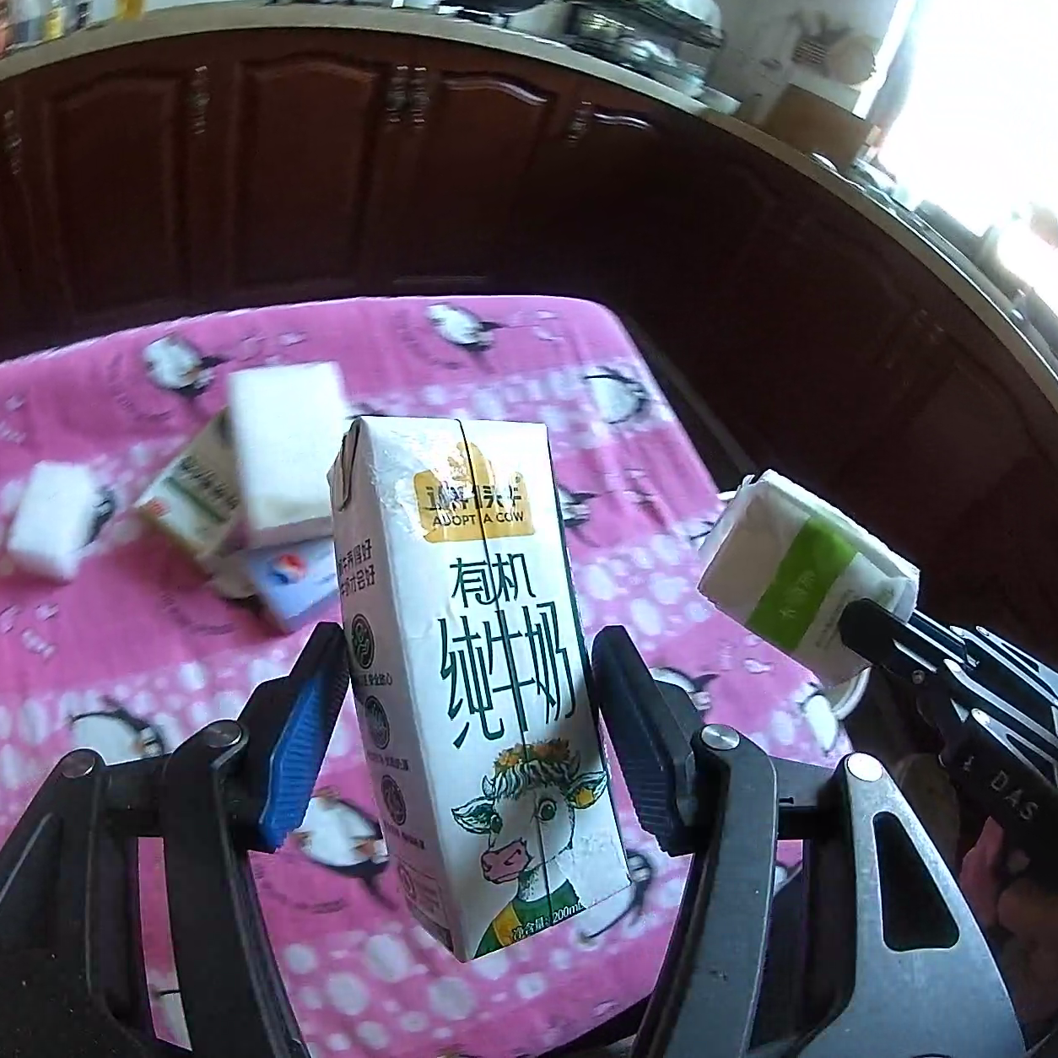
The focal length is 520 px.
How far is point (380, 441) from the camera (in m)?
0.10
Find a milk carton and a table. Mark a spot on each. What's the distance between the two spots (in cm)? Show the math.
Milk carton: pixel (477, 679), depth ≈ 9.4 cm
Table: pixel (55, 720), depth ≈ 17.9 cm
Gap in the image plane ≈ 21.6 cm
Depth gap = 17.9 - 9.4 = 8.5 cm
Distance = √(gap in the image plane² + depth gap²) = √(21.6² + 8.5²) = 23.2 cm
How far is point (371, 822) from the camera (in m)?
0.20
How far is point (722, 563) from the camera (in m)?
0.17
